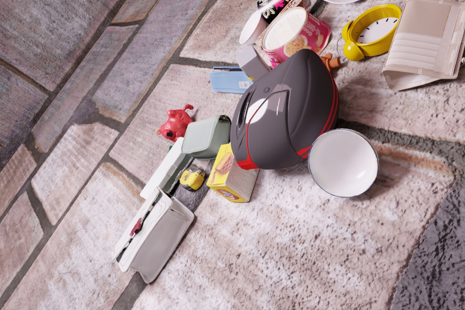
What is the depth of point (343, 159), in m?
0.681
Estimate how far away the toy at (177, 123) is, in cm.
123.6
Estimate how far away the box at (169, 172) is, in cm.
112.2
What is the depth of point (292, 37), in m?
1.006
